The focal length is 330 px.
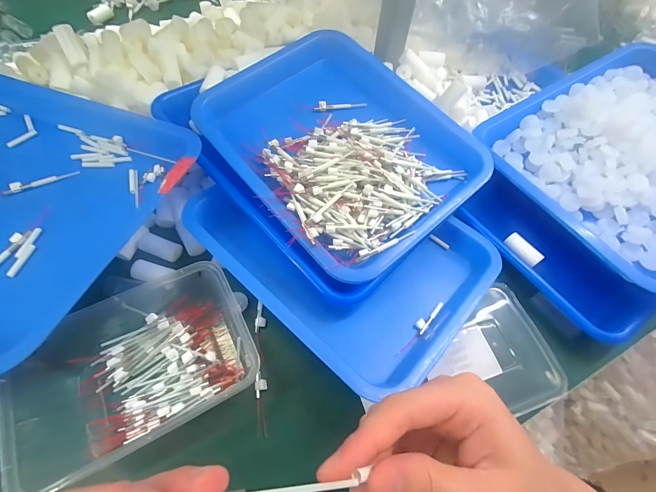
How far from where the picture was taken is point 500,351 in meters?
0.318

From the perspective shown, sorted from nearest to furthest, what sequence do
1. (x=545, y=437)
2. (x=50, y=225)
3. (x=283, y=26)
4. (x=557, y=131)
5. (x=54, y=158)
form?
(x=50, y=225), (x=54, y=158), (x=557, y=131), (x=283, y=26), (x=545, y=437)

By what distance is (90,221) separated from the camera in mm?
309

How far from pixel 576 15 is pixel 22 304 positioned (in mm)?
936

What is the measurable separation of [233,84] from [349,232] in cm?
23.7

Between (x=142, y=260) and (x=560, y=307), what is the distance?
1.405ft

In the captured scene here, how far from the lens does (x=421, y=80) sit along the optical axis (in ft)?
1.438

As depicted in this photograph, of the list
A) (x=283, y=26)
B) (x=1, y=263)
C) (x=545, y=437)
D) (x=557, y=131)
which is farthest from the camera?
(x=545, y=437)

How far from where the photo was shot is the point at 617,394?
0.740 m

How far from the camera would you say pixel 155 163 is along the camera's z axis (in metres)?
0.344

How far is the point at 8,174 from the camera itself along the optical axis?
330 millimetres

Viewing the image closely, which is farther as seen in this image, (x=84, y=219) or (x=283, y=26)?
(x=283, y=26)

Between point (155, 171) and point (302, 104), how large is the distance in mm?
186

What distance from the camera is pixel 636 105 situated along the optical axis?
1.303 ft

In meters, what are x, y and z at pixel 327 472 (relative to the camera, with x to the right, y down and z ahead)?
(0.000, 0.087, 0.125)

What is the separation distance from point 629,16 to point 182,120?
870mm

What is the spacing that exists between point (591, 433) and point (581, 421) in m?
0.040

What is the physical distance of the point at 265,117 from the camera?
0.386 meters

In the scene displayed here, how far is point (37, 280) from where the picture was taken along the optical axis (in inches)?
10.74

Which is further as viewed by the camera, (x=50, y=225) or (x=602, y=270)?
(x=602, y=270)

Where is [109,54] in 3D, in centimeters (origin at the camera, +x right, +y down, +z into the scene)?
(-26.5, -23.2, 39.5)

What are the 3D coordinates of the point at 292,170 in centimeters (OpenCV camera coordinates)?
(-3.5, -7.5, 32.2)
